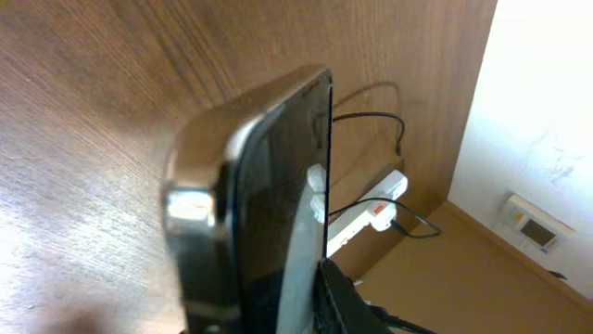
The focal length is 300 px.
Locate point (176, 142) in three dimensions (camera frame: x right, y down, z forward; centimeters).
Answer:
(-10.4, -2.2, 25.9)

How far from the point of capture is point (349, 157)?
44.0 cm

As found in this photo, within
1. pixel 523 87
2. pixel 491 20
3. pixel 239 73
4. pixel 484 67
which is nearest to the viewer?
pixel 239 73

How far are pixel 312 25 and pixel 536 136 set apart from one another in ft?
1.584

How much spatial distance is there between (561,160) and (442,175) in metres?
0.262

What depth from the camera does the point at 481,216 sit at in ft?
2.796

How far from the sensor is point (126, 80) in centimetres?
20.7

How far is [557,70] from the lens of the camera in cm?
41.9

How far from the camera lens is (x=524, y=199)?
2.148 feet

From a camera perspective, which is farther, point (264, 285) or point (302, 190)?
point (302, 190)

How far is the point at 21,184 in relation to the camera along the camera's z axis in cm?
20.7

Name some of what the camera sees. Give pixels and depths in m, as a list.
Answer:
- small white box (530,223): 0.675 m
- white wall (548,83): 0.443 m

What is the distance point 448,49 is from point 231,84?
1.101 ft

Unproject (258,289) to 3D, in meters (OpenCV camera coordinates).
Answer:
(-0.008, 0.025, 0.062)

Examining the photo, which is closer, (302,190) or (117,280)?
(302,190)

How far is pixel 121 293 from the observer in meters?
0.332

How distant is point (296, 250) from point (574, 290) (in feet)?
3.210

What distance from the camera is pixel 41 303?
0.278m
